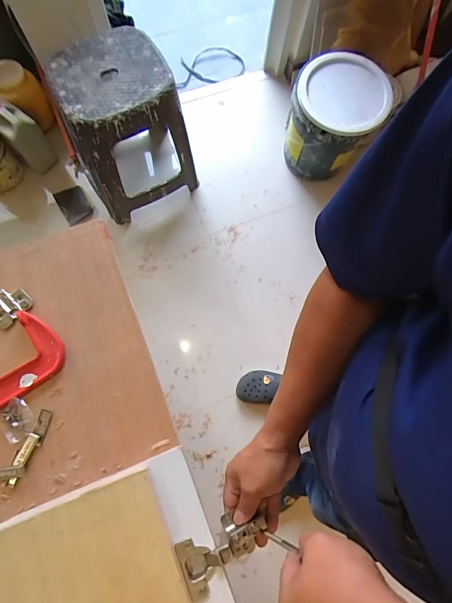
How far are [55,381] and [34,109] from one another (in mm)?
1459

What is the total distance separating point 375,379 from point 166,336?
3.200 feet

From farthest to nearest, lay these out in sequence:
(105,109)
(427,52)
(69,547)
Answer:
1. (427,52)
2. (105,109)
3. (69,547)

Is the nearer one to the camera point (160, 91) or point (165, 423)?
point (165, 423)

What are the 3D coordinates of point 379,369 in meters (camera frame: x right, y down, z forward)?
(0.135, 0.060, 0.305)

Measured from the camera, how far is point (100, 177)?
1.09 meters

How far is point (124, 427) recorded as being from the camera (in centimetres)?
43.9

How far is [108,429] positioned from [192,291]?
0.87 metres

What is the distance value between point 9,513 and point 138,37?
47.68 inches

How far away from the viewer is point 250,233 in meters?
1.36

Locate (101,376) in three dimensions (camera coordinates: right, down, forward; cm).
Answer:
(-16.4, 9.8, 45.1)

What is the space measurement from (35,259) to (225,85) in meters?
1.35

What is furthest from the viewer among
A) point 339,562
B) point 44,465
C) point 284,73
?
point 284,73

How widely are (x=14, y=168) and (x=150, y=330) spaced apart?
0.84 metres

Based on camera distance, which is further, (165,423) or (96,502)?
(165,423)

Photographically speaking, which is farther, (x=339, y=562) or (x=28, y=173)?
(x=28, y=173)

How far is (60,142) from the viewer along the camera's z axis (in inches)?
56.72

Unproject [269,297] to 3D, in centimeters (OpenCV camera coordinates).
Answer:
(16.1, -1.5, 128.5)

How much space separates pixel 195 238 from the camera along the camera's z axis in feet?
4.39

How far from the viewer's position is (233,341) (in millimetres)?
1255

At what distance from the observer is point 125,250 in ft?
4.30

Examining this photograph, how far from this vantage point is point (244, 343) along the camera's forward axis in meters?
1.25

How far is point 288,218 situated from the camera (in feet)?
4.45
